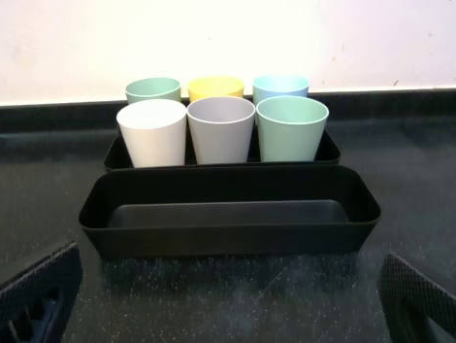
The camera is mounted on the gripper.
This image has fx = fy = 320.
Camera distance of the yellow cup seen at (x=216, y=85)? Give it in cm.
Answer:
The yellow cup seen at (x=216, y=85) sits about 48.4 centimeters away.
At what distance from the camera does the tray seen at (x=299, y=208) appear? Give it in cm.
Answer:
Close to 34.7 centimeters.
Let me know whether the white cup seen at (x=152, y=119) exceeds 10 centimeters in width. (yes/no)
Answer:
No
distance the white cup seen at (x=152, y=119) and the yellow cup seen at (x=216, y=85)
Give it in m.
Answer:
It comes to 0.140 meters.
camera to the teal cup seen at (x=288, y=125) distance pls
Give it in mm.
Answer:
It's about 342 millimeters away.
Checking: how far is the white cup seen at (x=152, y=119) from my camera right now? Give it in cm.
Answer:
Its depth is about 39.1 centimeters.
